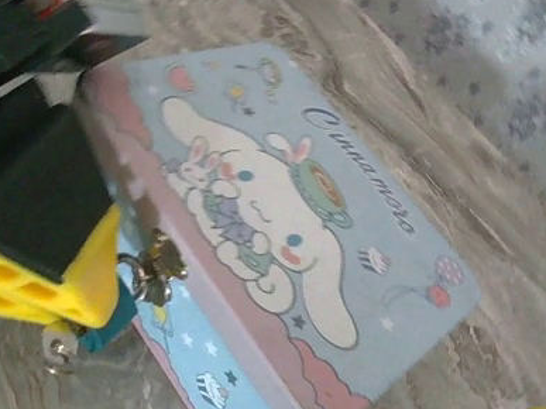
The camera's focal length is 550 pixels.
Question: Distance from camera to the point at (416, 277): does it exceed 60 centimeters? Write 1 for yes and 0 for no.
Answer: 0

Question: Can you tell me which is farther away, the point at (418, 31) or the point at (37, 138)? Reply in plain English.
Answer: It would be the point at (418, 31).

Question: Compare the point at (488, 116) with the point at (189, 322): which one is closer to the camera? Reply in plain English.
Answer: Should be the point at (189, 322).

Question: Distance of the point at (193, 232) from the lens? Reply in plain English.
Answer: 20 centimeters, roughly.

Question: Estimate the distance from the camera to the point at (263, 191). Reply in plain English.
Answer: Estimated at 23 centimeters.

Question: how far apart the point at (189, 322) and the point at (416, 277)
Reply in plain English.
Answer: approx 10 centimeters

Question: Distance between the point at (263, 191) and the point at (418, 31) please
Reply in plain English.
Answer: Looks like 40 centimeters.

